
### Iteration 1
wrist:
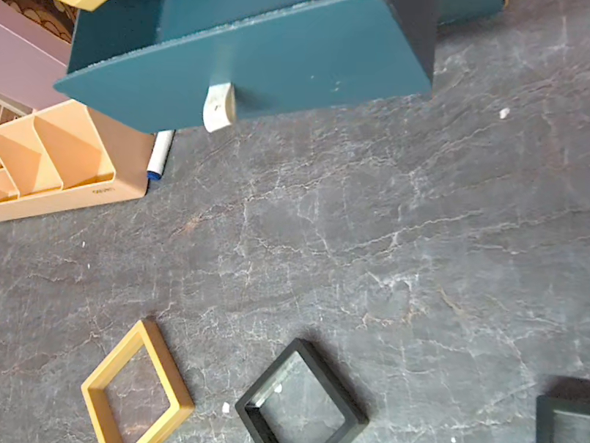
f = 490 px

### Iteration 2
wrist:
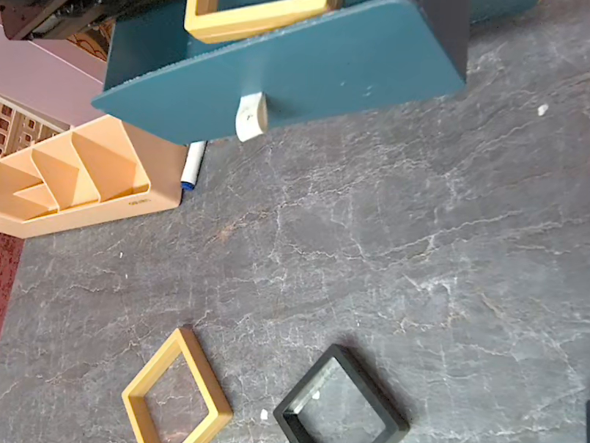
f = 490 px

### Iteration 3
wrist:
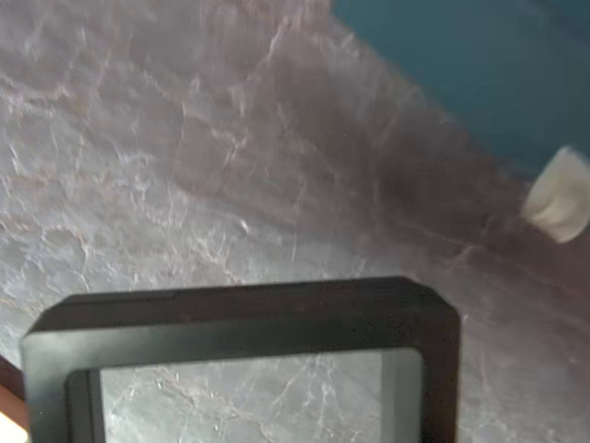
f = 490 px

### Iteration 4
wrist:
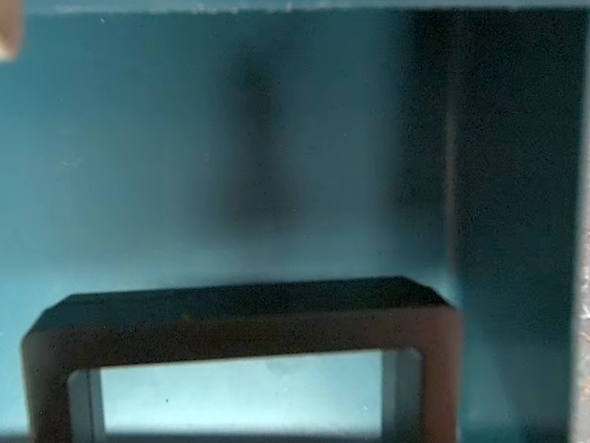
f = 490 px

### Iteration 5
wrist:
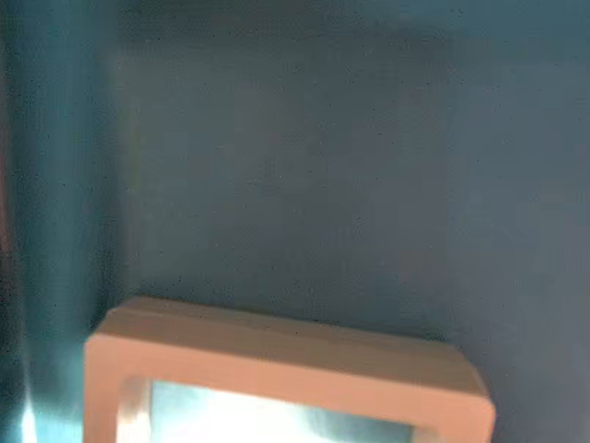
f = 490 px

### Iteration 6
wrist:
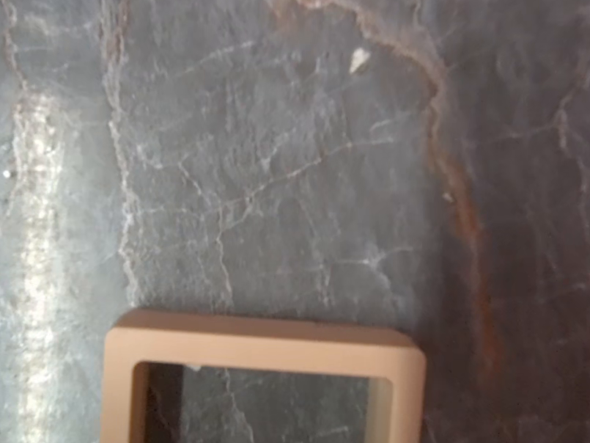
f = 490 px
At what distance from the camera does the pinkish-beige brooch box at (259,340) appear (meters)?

0.10 m

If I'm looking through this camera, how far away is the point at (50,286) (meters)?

0.12 m

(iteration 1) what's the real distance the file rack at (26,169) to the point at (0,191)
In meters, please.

0.08 m

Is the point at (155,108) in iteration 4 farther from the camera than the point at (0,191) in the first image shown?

no

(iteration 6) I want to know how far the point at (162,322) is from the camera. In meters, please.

0.11 m

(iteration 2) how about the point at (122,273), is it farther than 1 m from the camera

no

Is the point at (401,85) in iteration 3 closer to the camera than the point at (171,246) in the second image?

yes

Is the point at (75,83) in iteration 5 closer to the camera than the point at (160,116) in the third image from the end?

yes

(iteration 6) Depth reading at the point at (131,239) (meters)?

0.12 m

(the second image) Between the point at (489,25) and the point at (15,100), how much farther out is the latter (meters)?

0.08 m

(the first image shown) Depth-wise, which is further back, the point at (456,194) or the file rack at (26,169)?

the file rack at (26,169)

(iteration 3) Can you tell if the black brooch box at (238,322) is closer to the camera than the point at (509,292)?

yes

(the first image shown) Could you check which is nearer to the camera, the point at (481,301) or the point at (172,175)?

the point at (481,301)

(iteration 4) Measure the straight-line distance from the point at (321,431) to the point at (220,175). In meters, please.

0.08 m

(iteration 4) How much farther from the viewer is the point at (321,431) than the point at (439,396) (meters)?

0.08 m

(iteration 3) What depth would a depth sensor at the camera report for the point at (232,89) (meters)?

0.24 m

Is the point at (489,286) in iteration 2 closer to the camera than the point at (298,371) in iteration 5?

no

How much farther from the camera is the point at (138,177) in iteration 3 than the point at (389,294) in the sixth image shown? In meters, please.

0.10 m

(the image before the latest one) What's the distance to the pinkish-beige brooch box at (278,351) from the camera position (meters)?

0.09 m

